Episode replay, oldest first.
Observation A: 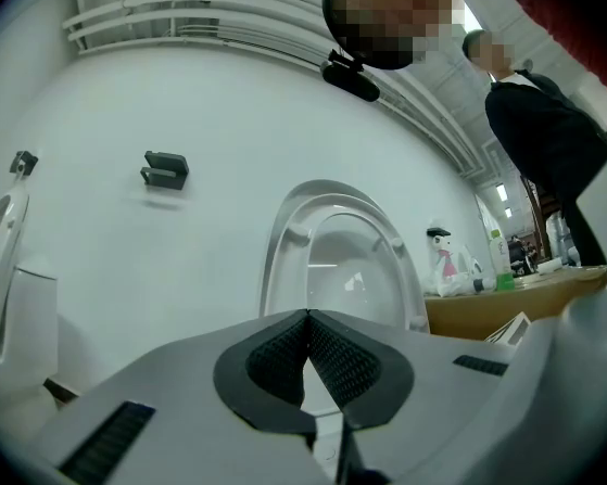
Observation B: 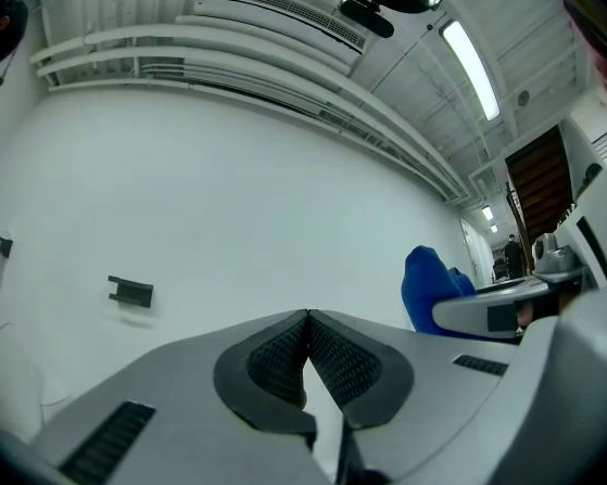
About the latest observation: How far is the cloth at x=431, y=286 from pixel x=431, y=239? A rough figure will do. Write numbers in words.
Two thousand three hundred nine millimetres.
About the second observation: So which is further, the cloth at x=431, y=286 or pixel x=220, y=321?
Pixel x=220, y=321.
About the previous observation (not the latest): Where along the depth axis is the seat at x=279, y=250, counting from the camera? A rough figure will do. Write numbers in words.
Three hundred one millimetres.
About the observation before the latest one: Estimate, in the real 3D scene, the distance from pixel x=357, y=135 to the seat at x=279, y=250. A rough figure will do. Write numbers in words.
One thousand three hundred ten millimetres.
